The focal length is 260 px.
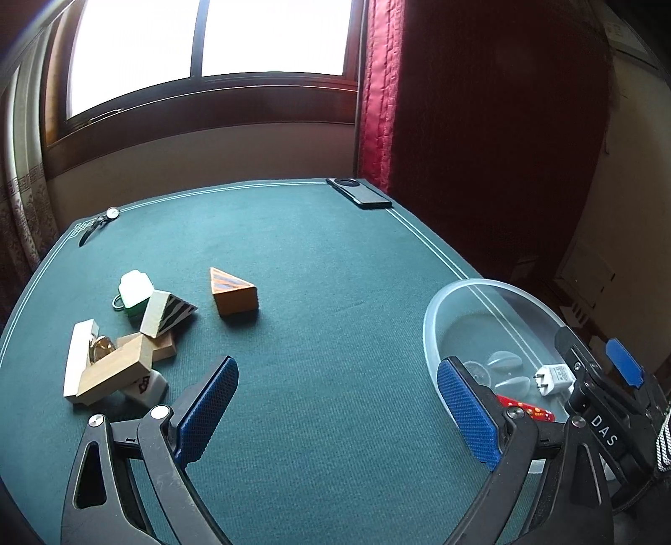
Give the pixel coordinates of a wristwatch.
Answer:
(101, 222)

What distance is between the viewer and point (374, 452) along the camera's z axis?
0.154 metres

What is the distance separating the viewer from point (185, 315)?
21.2 centimetres

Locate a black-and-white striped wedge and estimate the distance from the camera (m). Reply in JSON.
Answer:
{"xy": [166, 315], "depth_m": 0.188}

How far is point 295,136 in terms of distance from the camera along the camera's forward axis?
2.102 ft

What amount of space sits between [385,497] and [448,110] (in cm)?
67.8

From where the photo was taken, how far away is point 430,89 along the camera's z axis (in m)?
0.418

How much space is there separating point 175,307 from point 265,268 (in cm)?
12.1

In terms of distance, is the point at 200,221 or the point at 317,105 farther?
the point at 317,105

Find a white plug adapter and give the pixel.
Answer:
[554,377]

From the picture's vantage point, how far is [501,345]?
0.242m

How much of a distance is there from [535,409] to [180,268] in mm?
403

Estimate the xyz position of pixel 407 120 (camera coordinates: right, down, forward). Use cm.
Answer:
(15.2, -35.1, 45.8)

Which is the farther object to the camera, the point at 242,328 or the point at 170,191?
the point at 170,191

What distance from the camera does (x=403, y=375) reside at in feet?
0.679

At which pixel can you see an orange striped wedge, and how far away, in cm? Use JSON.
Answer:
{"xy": [233, 294], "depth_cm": 22.2}

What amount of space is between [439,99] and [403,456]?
63.9cm

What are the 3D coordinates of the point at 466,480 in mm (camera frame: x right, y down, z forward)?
(98, 148, 134)

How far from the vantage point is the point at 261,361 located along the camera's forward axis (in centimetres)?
20.2

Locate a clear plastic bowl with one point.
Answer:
(432, 319)

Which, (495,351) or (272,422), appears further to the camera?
(495,351)

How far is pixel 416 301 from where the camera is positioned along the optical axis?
0.283 m

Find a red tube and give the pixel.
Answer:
(541, 413)
